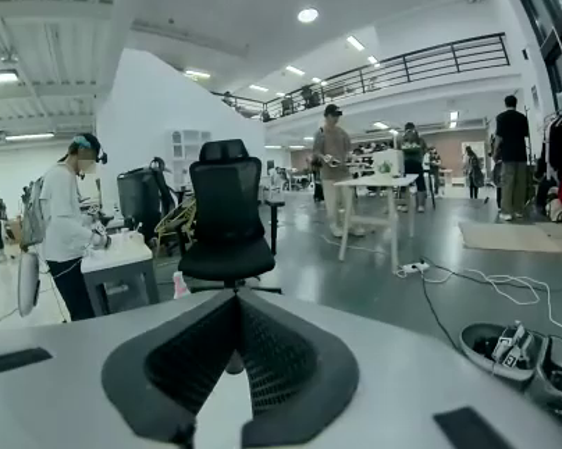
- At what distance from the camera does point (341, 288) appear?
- approximately 1.65 meters
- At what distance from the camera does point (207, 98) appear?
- approximately 3.91 meters
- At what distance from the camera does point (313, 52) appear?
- approximately 6.14 meters
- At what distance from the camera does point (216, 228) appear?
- approximately 1.41 meters
